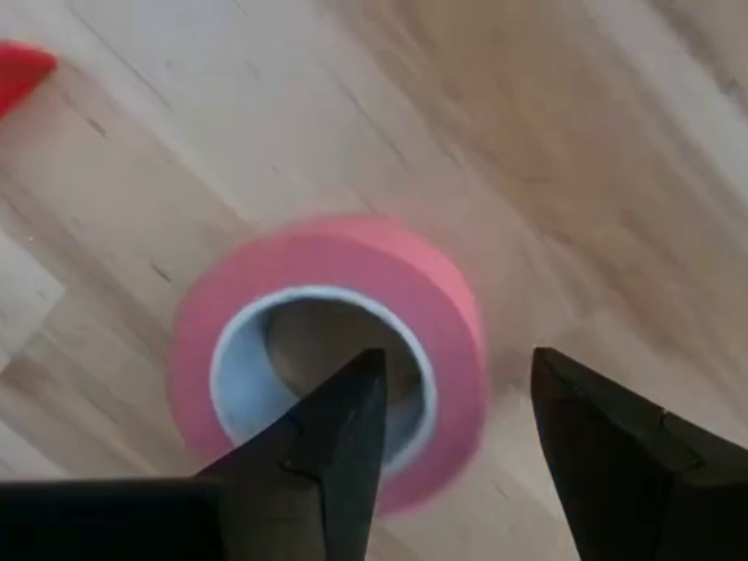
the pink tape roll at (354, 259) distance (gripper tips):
35 millimeters
